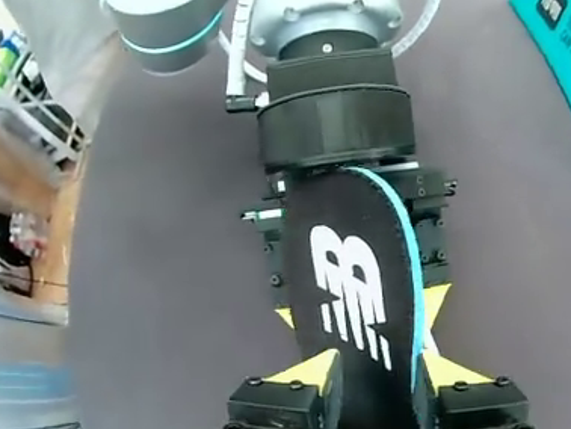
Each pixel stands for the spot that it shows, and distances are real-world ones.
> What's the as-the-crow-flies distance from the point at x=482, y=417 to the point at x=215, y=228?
27.3 centimetres.
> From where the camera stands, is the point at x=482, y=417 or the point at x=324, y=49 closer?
The point at x=482, y=417.
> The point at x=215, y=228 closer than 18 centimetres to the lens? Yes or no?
No.
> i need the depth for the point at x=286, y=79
15.6 centimetres.
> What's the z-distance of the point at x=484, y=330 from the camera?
20.4 centimetres.
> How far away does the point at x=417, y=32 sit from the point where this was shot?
21.3 centimetres.
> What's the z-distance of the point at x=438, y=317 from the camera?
21.9 centimetres.
